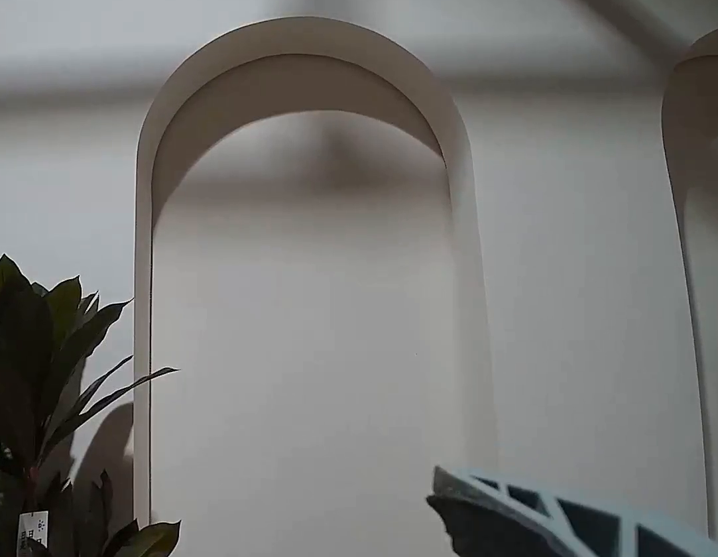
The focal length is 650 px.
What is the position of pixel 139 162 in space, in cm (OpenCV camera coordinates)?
(-51.4, -28.4, 148.7)

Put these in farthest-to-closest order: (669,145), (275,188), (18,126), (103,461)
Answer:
(669,145), (275,188), (18,126), (103,461)

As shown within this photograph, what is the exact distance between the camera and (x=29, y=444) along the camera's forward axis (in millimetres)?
1114

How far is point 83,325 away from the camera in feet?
3.684

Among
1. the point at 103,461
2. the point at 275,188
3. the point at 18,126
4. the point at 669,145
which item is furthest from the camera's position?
the point at 669,145

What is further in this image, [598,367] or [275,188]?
[275,188]

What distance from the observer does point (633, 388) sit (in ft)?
5.024

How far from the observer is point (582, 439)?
1.490 metres

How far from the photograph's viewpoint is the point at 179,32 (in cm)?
155.4

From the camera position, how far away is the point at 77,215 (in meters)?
1.421

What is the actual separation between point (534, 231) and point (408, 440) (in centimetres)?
58.3

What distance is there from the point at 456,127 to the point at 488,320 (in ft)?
1.596

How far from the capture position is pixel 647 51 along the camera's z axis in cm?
172.4

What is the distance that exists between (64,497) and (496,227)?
1132 millimetres

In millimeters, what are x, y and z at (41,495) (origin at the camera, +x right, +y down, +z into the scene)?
(-666, 469, 1259)

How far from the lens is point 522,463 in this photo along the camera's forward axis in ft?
4.793

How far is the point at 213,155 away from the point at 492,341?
85.5 centimetres

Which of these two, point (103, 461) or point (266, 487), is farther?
point (266, 487)

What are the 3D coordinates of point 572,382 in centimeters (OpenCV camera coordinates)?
(48.5, 23.2, 151.4)

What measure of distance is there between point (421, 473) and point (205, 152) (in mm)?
999

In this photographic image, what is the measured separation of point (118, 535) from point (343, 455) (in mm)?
581

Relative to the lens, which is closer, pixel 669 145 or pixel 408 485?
pixel 408 485

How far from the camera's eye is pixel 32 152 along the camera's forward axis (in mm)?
1436
